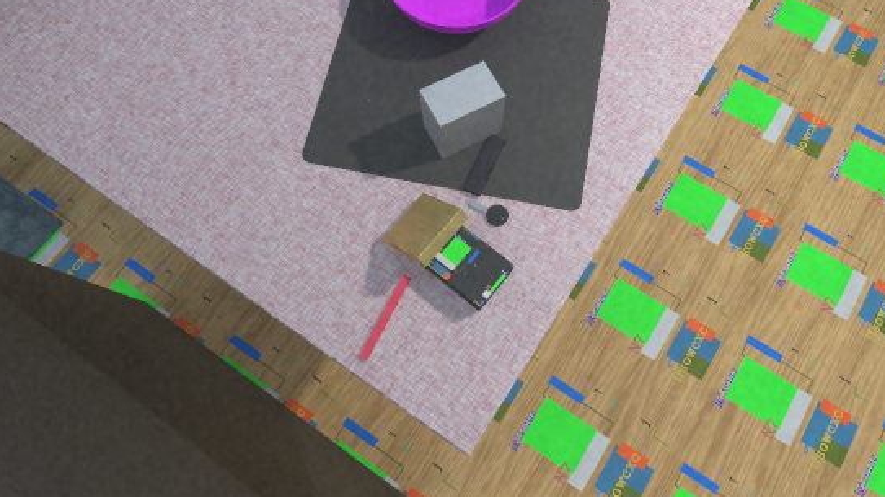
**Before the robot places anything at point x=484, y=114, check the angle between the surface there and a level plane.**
Approximately 89°

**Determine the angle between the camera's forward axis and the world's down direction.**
Approximately 17°

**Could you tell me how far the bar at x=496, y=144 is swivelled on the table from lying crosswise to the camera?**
Approximately 65°

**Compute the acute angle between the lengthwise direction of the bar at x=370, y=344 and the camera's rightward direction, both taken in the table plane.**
Approximately 63°

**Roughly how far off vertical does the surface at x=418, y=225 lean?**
Approximately 53°

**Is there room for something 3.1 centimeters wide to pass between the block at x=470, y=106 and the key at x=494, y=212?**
Yes

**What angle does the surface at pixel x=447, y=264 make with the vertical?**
Approximately 89°

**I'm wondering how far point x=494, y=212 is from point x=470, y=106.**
Approximately 12.4 centimeters

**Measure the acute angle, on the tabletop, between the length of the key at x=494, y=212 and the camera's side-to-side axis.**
Approximately 38°

